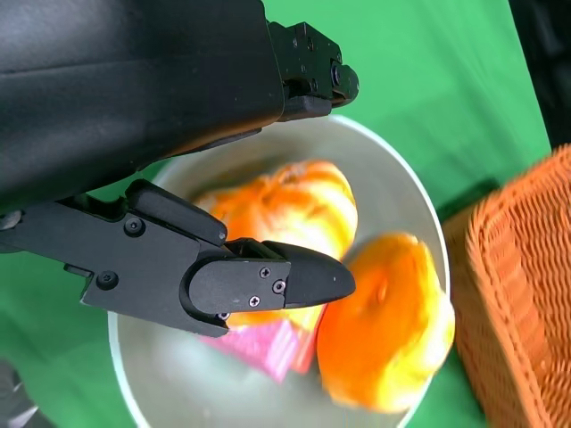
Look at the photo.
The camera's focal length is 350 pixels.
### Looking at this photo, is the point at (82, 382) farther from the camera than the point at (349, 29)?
no

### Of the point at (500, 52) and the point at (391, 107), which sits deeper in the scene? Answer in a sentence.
Of the two, the point at (500, 52) and the point at (391, 107), the farther is the point at (500, 52).

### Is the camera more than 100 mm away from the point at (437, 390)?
yes

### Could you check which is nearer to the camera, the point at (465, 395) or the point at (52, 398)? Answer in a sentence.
Comparing the point at (465, 395) and the point at (52, 398), the smaller distance from the camera belongs to the point at (52, 398).

